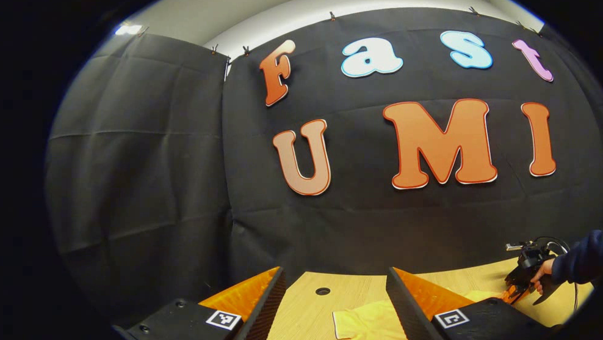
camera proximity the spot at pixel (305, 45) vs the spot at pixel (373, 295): The spot at pixel (373, 295)
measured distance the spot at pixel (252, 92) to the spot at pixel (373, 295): 115 cm
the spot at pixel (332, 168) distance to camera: 74 cm
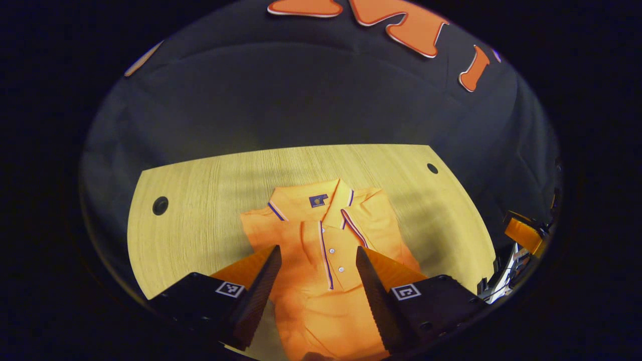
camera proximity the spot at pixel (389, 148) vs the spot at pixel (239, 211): The spot at pixel (239, 211)
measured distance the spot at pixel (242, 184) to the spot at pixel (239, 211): 8 cm
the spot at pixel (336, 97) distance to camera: 32 cm
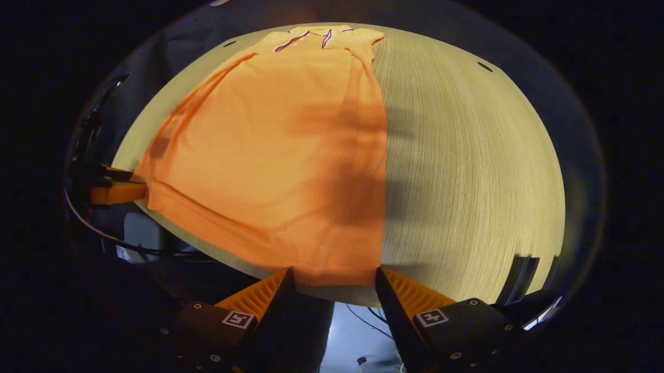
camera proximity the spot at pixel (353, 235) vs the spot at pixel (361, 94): The spot at pixel (353, 235)
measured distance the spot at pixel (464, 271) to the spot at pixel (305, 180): 18 cm
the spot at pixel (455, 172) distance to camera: 15 cm
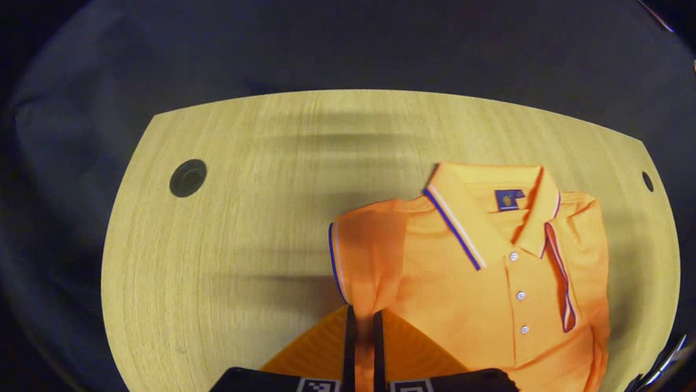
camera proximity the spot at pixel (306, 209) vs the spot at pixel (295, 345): The spot at pixel (295, 345)
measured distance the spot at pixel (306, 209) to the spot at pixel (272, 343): 17 cm
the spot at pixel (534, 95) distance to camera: 32 cm
